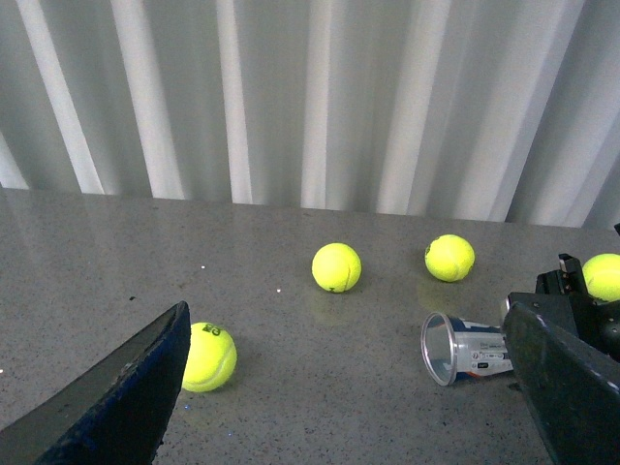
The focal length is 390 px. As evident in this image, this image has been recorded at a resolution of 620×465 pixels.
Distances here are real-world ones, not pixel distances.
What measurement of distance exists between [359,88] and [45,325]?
1.829 feet

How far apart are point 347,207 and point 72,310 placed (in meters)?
0.486

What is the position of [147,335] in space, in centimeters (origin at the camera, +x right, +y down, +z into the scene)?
(-3.5, 2.1, 8.4)

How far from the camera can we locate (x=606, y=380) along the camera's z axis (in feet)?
0.231

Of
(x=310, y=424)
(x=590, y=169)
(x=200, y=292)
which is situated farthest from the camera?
(x=590, y=169)

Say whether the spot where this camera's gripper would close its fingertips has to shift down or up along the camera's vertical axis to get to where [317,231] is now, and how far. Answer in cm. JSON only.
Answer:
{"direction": "up", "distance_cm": 3.4}

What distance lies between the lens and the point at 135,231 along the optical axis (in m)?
0.647

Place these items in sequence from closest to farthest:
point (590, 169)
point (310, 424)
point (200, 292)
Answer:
point (310, 424)
point (200, 292)
point (590, 169)

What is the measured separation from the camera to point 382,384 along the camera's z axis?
0.413m

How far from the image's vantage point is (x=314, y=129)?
66.2 centimetres

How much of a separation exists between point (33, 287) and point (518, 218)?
32.54 inches

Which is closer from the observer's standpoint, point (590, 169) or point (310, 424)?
point (310, 424)

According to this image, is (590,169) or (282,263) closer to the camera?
(282,263)

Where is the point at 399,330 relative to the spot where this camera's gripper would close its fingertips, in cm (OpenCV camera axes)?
(10.4, 9.4, 38.1)

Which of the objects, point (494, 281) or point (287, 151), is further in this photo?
point (287, 151)

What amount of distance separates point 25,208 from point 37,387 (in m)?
0.440

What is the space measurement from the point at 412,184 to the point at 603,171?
332 mm

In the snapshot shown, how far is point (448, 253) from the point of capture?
0.549 metres

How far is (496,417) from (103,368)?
416 millimetres

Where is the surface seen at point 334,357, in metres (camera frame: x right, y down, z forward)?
(0.029, 0.136, 0.439)

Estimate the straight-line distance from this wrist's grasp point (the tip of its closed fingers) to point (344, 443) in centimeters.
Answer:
30.4

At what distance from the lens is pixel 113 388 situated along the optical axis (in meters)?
0.069

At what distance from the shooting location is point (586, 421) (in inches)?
2.93

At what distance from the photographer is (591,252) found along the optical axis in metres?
0.670

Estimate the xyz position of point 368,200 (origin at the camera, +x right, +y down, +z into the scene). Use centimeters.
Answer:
(11.4, -7.4, 75.0)

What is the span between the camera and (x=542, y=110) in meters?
0.626

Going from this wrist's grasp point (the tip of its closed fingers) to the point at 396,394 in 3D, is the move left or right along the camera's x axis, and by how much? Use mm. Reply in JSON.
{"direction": "right", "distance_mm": 82}
